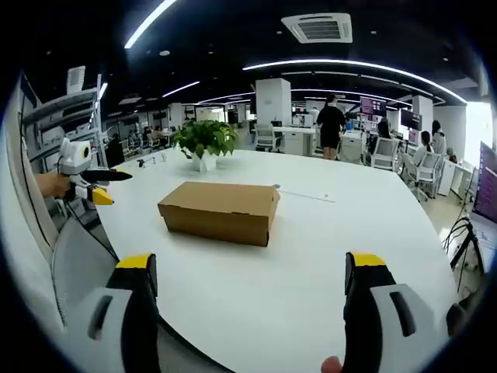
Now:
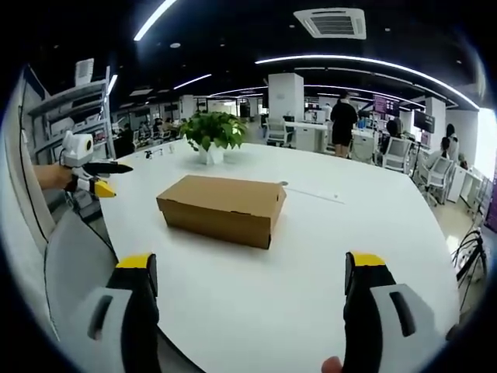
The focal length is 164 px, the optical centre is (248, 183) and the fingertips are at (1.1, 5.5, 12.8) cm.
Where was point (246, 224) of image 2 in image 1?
[245, 224]
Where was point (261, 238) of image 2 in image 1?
[259, 236]
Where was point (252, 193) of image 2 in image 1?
[249, 195]
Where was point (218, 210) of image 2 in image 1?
[218, 212]
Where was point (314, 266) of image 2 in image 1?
[311, 262]
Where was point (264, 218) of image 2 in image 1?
[262, 217]
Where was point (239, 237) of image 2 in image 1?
[238, 237]
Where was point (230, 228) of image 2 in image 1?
[229, 229]
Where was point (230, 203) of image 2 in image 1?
[228, 205]
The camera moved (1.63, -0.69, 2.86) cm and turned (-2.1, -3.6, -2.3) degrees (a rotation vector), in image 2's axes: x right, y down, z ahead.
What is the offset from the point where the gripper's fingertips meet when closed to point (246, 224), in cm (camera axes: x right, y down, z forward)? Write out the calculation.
Match in image 1: (245, 224)
Lens distortion: small
With the camera's turn undone = (245, 224) rotated by (2.1, 3.6, 2.3) degrees = (254, 218)
Disparity in x = 254 − 246 = 8 px, too small to triangulate
Depth ≈ 32.1 cm
Right of the camera = (x − centre x) × depth / focal length = (246 − 248) × 32.1 / 164 = -0.4 cm
Down from the camera = (y − centre y) × depth / focal length = (224 − 183) × 32.1 / 164 = 8.0 cm
From the fingertips = (right, down, depth) − fingertips = (-0.4, 8.0, 32.1) − (1.1, 5.5, 12.8) = (-1.5, 2.5, 19.3) cm
Between the fingers? no
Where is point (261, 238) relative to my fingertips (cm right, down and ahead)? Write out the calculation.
Match in image 1: (259, 236)
Lens distortion: small
With the camera's turn undone = (259, 236) rotated by (2.1, 3.6, 2.3) degrees = (267, 230)
Disparity in y = 230 − 238 = -8 px, too small to triangulate
Depth ≈ 32.8 cm
Right of the camera ≈ 2.6 cm
Down from the camera ≈ 11.4 cm
From the fingertips = (right, down, depth) − fingertips = (2.6, 11.4, 32.8) − (1.1, 5.5, 12.8) = (1.5, 5.9, 20.0) cm
Between the fingers? no
